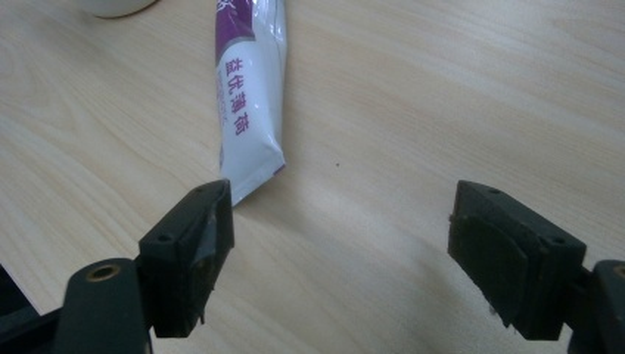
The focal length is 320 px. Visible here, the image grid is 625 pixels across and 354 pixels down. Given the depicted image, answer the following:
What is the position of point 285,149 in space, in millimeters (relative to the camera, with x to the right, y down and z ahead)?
(-13, -13, 154)

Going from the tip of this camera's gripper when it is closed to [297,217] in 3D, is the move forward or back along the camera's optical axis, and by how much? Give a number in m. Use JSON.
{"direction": "forward", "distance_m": 0.025}

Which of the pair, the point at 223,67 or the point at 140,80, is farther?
the point at 140,80

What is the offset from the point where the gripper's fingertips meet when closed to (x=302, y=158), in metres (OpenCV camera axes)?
(-0.013, -0.015, 0.038)

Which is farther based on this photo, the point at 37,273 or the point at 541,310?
the point at 37,273

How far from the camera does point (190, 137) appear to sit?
0.16m

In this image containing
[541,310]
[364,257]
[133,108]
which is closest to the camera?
[541,310]

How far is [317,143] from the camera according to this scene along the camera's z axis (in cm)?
15.3

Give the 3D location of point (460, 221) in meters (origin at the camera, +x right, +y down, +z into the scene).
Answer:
(0.041, 0.013, 0.089)

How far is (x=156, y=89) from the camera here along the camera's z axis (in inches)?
7.20

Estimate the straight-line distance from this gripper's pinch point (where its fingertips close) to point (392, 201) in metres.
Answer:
0.04

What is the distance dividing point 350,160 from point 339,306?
2.47 inches

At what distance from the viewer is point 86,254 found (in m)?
0.14

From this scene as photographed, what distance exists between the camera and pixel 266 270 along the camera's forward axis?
12.9 centimetres

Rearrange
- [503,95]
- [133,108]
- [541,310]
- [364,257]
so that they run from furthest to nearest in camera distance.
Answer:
1. [133,108]
2. [503,95]
3. [364,257]
4. [541,310]

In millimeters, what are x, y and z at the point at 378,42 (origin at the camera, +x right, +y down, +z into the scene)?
(37, -75, 178)

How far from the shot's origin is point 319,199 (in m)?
0.14

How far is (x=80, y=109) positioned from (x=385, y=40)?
179mm

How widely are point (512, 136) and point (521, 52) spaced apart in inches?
2.09

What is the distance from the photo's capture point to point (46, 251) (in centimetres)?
14.5

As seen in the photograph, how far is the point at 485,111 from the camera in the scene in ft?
0.49

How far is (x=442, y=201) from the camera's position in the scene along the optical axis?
13.3cm

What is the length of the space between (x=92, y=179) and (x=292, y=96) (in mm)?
109

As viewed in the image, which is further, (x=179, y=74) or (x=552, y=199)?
(x=179, y=74)

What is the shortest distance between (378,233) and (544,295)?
0.07 metres

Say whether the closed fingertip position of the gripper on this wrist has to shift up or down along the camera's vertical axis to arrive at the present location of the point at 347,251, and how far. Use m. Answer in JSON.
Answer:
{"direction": "down", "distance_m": 0.023}

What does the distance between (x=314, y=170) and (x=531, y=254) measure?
0.310 feet
